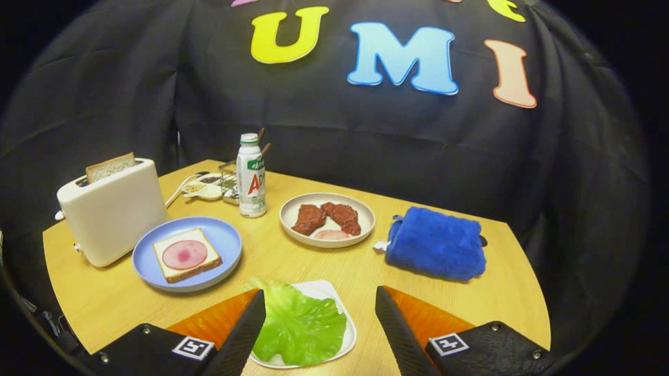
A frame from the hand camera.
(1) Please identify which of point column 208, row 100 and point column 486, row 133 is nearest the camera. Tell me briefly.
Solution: I'd say point column 486, row 133.
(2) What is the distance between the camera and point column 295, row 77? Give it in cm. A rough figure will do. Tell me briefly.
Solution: Point column 295, row 77 sits about 59 centimeters away.
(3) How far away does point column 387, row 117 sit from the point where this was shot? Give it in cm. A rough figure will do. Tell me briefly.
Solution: Roughly 60 centimeters.
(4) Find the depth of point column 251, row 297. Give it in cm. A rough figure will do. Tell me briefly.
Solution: Point column 251, row 297 sits about 11 centimeters away.
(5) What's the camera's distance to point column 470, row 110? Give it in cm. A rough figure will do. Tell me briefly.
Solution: The depth is 51 centimeters.
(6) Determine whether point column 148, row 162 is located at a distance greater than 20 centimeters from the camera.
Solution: Yep.
